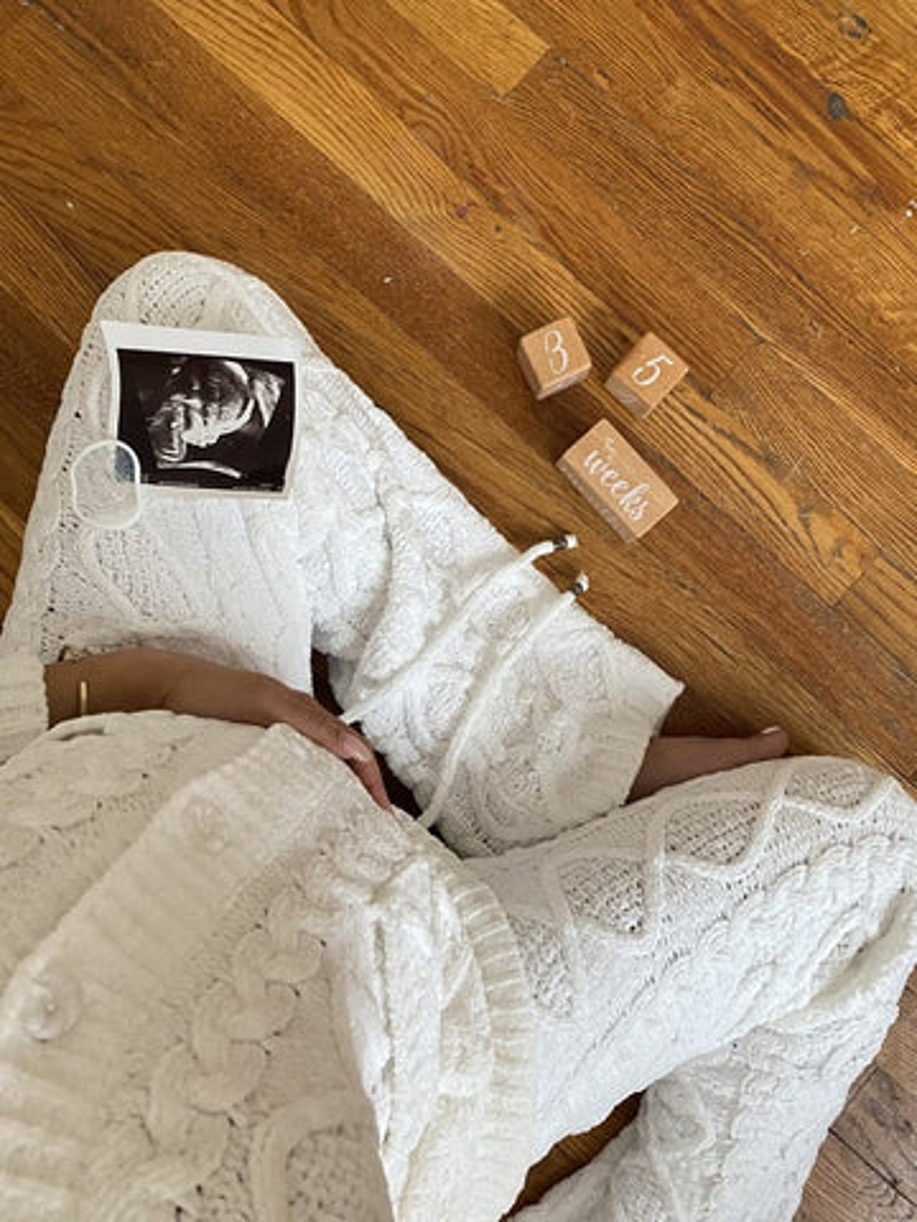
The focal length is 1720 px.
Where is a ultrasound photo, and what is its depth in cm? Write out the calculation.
Position in the image: (205, 406)
Edge pixels: (108, 350), (291, 454)
Size in the image = sqrt((291 - 108)^2 + (454 - 350)^2) = 210 px
Real size: about 12.5 cm
Distance from the camera = focal length * real size / size in the image = 1720 * 12.5 / 210 = 102.4 cm
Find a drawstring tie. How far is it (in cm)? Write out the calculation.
Position in the image: (492, 673)
Edge pixels: (419, 821), (561, 535)
Size in the image = sqrt((561 - 419)^2 + (821 - 535)^2) = 319 px
Real size: about 19.4 cm
Distance from the camera = focal length * real size / size in the image = 1720 * 19.4 / 319 = 104.6 cm
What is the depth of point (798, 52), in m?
1.104
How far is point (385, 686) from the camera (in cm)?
103.3
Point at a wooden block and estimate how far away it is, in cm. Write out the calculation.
Position in the image: (617, 482)
Edge pixels: (579, 441), (655, 523)
Size in the image = sqrt((655 - 579)^2 + (523 - 441)^2) = 112 px
Real size: about 7.0 cm
Distance from the camera = focal length * real size / size in the image = 1720 * 7.0 / 112 = 107.5 cm
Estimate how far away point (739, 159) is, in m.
1.108
